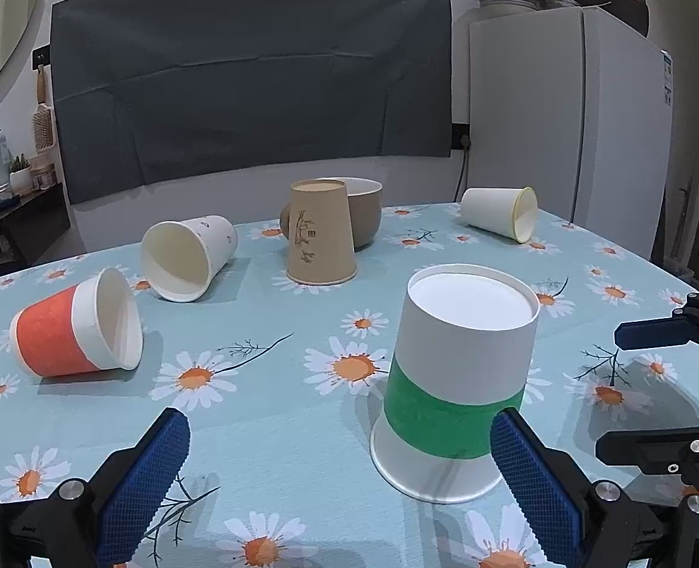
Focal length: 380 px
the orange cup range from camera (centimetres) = 18
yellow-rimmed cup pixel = x=500, y=213
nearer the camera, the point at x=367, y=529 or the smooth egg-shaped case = Not in frame
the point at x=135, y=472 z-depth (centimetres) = 7
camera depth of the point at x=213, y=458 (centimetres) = 17
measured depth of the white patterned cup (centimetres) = 31
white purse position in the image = Not found
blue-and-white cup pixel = Not in view
